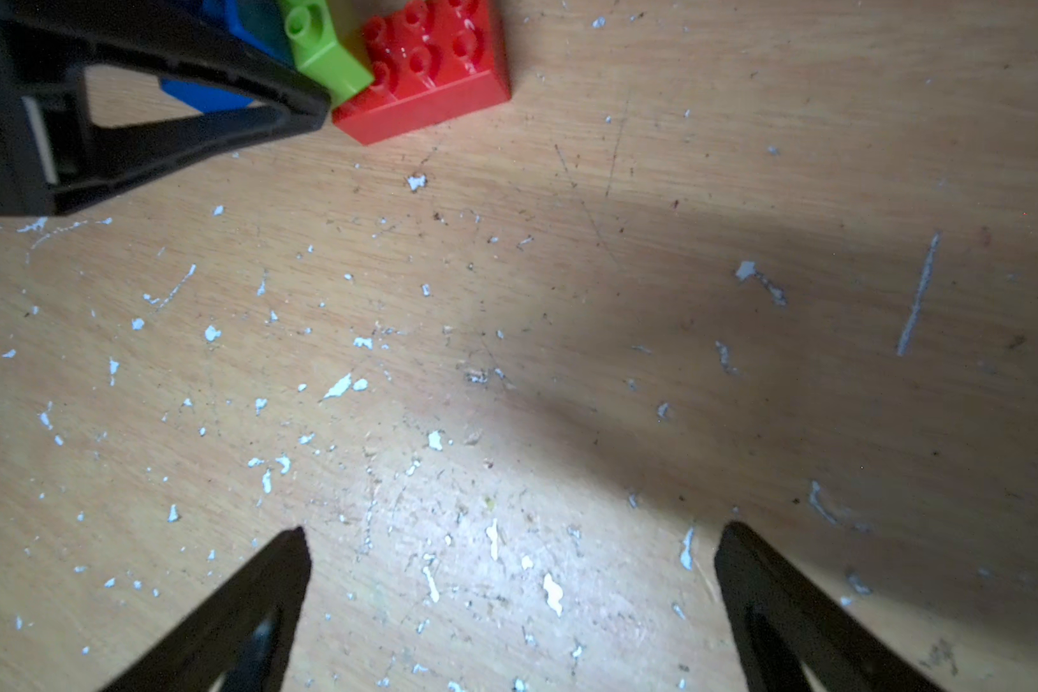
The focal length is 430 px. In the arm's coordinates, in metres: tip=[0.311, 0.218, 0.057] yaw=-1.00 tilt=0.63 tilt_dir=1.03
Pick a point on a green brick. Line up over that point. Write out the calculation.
Green brick: at (322, 20)
Where the gripper would land: (549, 484)
Gap right in the picture ≈ -0.061 m
Gap up in the picture ≈ 0.134 m
Picture right, in the arm's axes = (cos(yaw), sin(yaw)) = (cos(-1.00), sin(-1.00)) = (0.540, -0.841)
Picture up, in the arm's axes = (-sin(yaw), cos(yaw)) = (0.841, 0.540)
Move = gap right × picture right + gap up × picture up = -0.061 × (0.540, -0.841) + 0.134 × (0.841, 0.540) = (0.080, 0.124) m
New position = tip + move = (0.311, 0.218) + (0.080, 0.124) = (0.391, 0.342) m
Distance to move = √(0.080² + 0.124²) = 0.148 m
Lined up before moving (within 0.02 m)? 0.148 ≥ 0.02, so no
